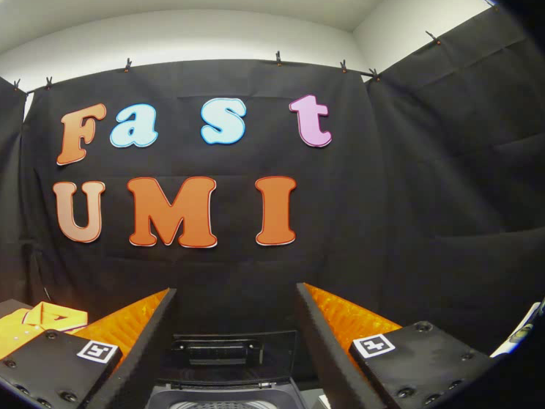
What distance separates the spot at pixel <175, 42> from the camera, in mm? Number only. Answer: 1620
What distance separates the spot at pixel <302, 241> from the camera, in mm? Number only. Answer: 982
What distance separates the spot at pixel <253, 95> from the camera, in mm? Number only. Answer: 1043
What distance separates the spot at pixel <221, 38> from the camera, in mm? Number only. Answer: 1749
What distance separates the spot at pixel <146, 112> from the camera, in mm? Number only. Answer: 949
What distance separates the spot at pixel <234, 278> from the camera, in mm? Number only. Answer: 930
